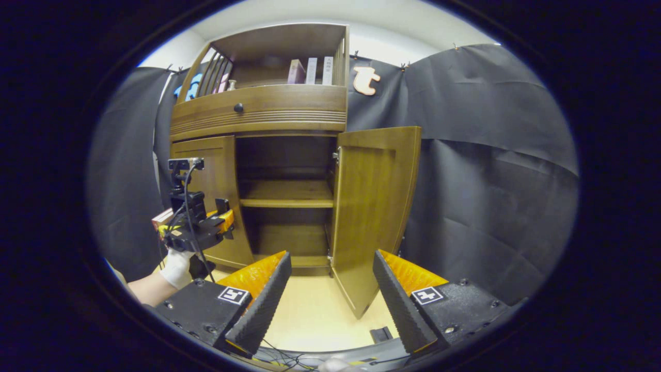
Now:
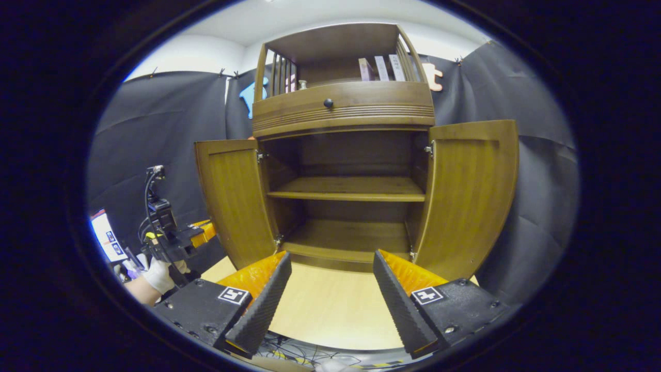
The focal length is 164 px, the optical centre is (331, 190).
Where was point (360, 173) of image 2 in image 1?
[275, 177]
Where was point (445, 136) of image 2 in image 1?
[350, 143]
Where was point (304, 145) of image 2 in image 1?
hidden
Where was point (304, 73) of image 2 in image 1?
[238, 73]
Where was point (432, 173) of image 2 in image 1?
[338, 179]
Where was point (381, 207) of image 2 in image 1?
[298, 211]
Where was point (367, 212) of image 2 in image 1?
[285, 215]
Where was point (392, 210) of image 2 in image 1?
[309, 213]
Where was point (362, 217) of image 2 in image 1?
[280, 221]
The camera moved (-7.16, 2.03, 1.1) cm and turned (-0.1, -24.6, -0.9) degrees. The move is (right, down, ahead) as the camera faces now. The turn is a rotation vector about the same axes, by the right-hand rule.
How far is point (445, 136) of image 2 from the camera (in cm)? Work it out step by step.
Match in image 1: (350, 143)
Lens distortion: too large to triangulate
Estimated depth ≈ 28.5 cm
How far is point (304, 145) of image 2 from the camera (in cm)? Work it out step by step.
Match in image 1: hidden, so can't triangulate
Estimated depth ≈ 83.0 cm
